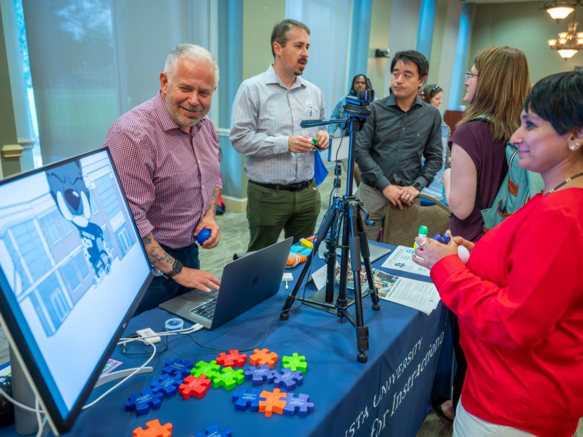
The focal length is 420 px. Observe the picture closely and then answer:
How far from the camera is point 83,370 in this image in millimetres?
668

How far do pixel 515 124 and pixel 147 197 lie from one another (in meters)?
1.32

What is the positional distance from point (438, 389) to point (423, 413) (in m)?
0.16

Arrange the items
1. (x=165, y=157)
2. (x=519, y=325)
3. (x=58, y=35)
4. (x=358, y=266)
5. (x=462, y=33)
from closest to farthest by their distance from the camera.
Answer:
(x=519, y=325)
(x=358, y=266)
(x=165, y=157)
(x=58, y=35)
(x=462, y=33)

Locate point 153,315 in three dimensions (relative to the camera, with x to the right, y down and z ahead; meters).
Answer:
(-0.41, 0.29, 1.27)

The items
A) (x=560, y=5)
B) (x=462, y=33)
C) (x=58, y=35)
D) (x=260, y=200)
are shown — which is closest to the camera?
(x=260, y=200)

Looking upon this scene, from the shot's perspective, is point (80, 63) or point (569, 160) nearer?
point (569, 160)

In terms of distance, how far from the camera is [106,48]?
3.35 meters

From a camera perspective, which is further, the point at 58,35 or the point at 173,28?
the point at 173,28

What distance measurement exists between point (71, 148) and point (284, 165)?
1929 millimetres

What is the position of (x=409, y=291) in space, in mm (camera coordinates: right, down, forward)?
(419, 258, 1473)

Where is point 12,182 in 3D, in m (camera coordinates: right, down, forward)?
(-0.37, -0.05, 0.57)

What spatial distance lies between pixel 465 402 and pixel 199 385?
65 cm

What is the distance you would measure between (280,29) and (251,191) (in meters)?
0.90

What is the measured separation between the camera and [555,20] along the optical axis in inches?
407

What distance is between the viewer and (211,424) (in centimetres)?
86

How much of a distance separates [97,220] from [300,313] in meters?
0.69

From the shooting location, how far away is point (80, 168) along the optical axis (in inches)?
32.2

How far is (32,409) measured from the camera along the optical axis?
29.4 inches

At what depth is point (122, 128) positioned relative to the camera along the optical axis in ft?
4.43

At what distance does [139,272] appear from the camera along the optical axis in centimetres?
106

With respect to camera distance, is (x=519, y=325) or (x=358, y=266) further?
(x=358, y=266)

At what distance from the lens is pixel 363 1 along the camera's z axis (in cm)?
636
